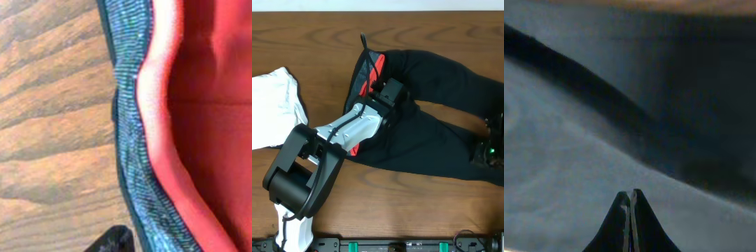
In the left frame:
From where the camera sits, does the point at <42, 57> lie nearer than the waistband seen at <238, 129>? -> Nope
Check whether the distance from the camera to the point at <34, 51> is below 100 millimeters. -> Nope
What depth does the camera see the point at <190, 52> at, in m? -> 0.090 meters
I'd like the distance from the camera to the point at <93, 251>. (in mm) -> 82 millimeters
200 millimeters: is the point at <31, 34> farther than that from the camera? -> Nope
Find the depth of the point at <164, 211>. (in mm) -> 91 millimeters
